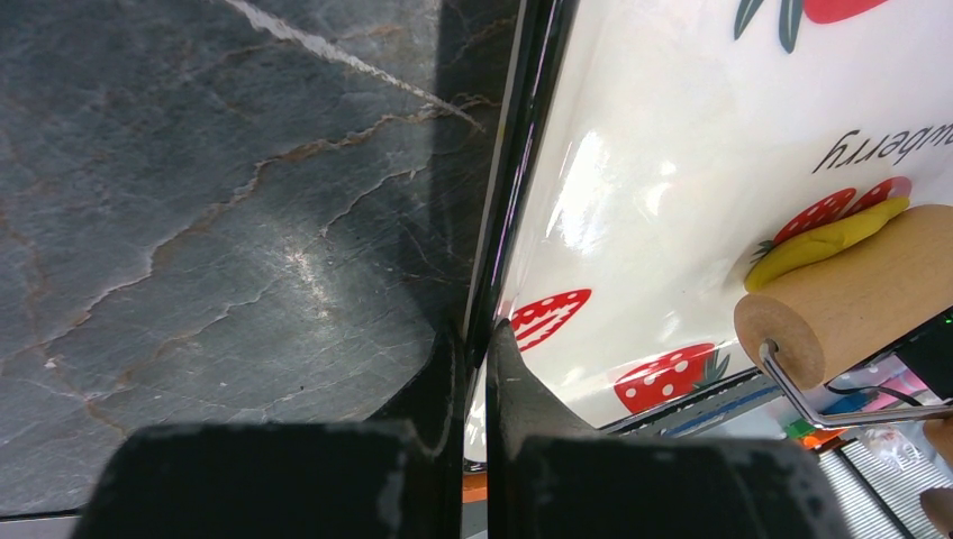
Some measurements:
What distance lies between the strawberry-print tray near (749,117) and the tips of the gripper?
approximately 0.094 meters
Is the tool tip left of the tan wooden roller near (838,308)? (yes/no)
yes
